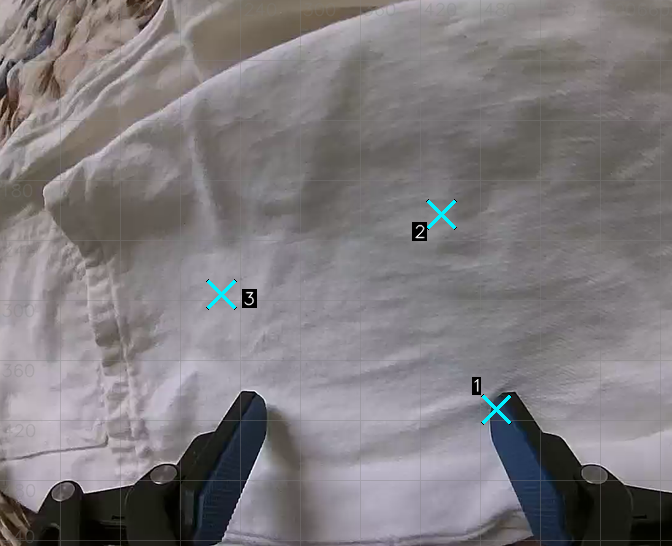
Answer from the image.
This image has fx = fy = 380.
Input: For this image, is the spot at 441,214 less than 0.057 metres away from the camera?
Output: No.
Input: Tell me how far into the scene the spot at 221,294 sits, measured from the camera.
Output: 0.127 metres.
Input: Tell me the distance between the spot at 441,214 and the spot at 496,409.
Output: 0.059 metres.
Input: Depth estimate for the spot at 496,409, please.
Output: 0.099 metres.
